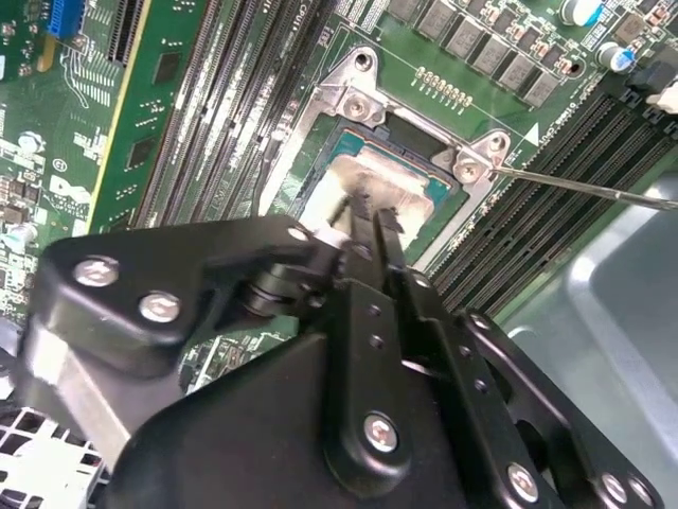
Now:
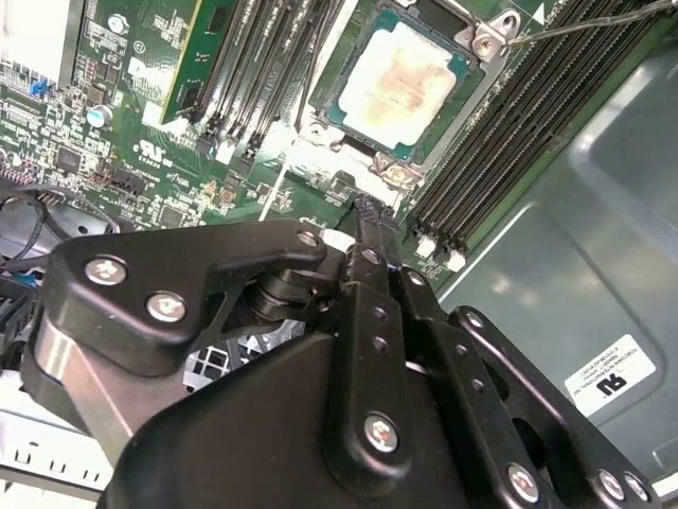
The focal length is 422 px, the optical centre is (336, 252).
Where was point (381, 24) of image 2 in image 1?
[343, 147]
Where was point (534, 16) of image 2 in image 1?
[526, 137]
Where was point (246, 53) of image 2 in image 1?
[185, 174]
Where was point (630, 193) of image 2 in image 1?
[640, 358]
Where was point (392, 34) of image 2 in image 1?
[356, 159]
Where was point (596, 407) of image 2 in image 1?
out of view
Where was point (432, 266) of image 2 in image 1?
hidden
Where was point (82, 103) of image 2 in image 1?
[0, 220]
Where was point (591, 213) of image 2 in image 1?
[592, 369]
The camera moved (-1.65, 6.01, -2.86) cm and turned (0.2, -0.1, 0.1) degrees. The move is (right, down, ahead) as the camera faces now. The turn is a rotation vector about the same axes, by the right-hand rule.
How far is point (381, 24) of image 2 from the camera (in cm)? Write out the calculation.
In image 1: (343, 147)
Lens distortion: small
With the camera's turn undone = (343, 147) rotated by (-0.2, 0.1, -0.1) degrees = (344, 149)
Shift in y = 149 - 24 = 125 px
Pixels from centre = 149 - 252 = -103 px
Depth = (focal length · move down - pixels from centre · move ahead) / shift = (422 · 6.01 - (-103) · (-2.86)) / 125 = (2536.22 - 294.58) / 125 = 2241.64 / 125 = 17.9 cm
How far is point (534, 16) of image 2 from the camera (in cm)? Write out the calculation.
In image 1: (526, 137)
Lens distortion: small
With the camera's turn undone = (526, 137) rotated by (-0.2, 0.1, -0.1) degrees = (527, 138)
Shift in y = 138 - 16 = 122 px
Pixels from centre = 138 - 252 = -114 px
Depth = (focal length · move down - pixels from centre · move ahead) / shift = (422 · 6.01 - (-114) · (-2.86)) / 122 = (2536.22 - 326.04) / 122 = 2210.18 / 122 = 18.1 cm
